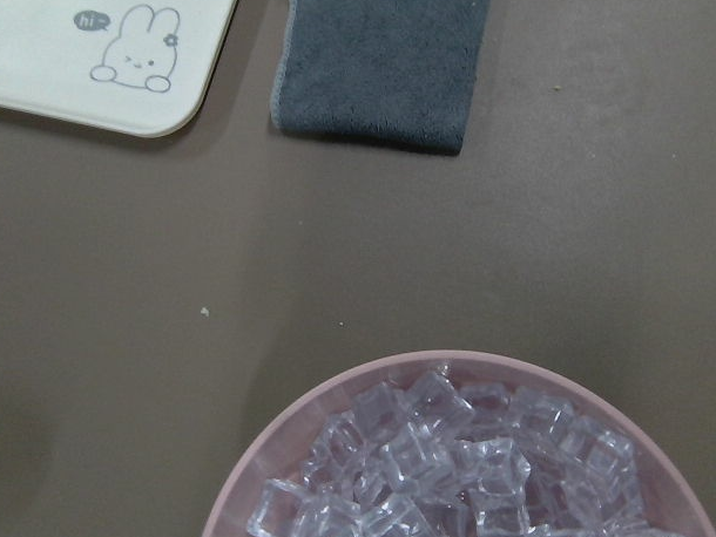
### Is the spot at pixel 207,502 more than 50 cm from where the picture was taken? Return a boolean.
False

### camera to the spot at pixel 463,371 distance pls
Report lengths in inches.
Depth: 9 in.

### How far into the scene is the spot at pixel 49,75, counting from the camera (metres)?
That's 0.38 m.

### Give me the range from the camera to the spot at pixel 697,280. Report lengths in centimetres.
Roughly 31 cm from the viewpoint.

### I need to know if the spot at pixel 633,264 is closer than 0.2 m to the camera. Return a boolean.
False

